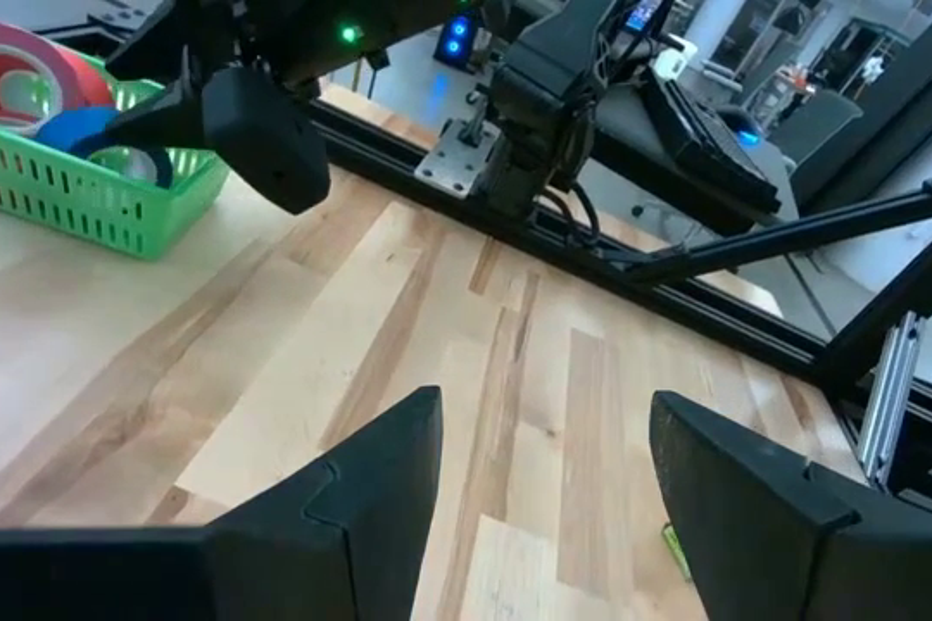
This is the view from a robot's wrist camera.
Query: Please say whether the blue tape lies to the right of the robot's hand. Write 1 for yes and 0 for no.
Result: 0
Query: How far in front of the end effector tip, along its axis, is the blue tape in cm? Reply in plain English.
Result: Looks like 20.3cm.
